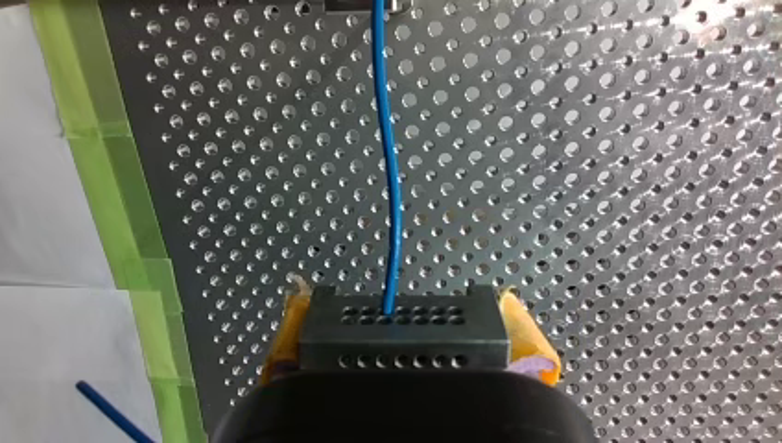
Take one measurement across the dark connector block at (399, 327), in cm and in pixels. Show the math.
Real span ≈ 3.9 cm
Endpoints: (301, 328), (504, 326)
Span in the image = √((504 − 301)² + (328 − 326)²) = 203 px
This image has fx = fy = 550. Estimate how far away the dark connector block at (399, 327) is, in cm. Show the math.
Distance from the camera = focal length × real span ÷ span in the image = 550 × 3.9 ÷ 203 = 10.6 cm
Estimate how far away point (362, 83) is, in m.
0.35
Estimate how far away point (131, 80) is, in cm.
37.2
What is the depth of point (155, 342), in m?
0.45
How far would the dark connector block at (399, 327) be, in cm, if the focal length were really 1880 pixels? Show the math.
Distance from the camera = focal length × real span ÷ span in the image = 1880 × 3.9 ÷ 203 = 36.1 cm
